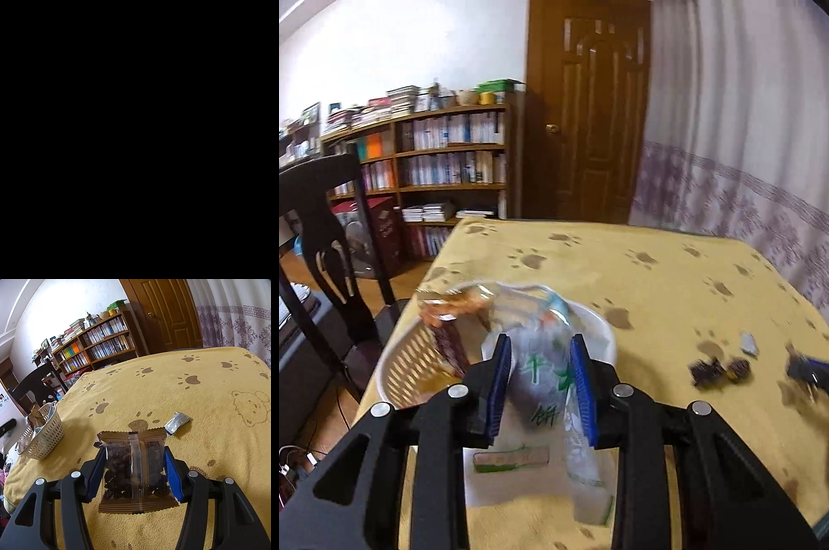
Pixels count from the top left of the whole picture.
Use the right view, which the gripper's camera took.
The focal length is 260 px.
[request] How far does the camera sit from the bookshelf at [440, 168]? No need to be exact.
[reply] 61 inches.
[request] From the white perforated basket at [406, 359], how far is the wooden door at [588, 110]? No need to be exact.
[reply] 70 inches.
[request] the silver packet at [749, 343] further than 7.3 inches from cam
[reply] Yes.
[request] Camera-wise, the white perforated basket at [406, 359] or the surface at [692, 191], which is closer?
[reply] The white perforated basket at [406, 359].
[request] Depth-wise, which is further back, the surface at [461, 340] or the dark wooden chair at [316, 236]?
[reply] The dark wooden chair at [316, 236].
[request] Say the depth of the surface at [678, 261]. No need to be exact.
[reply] 19 inches.
